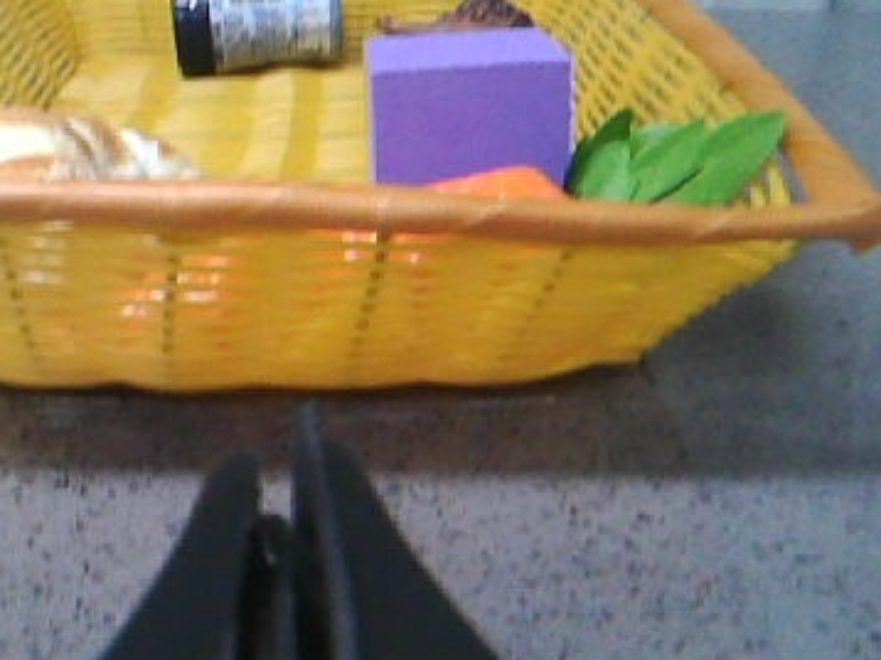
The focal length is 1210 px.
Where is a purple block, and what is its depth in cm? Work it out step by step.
Pixel: (463, 102)
Opposite edges: (371, 107), (575, 103)
Span in the image = sqrt((575 - 371)^2 + (107 - 103)^2) = 204 px
Real span: about 6.0 cm
Depth = focal length * real span / span in the image = 1210 * 6.0 / 204 = 35.6 cm
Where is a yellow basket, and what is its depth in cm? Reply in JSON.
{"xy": [279, 269], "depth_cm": 26.8}
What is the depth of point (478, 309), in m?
0.279
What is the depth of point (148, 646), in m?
0.079
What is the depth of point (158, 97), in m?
0.558
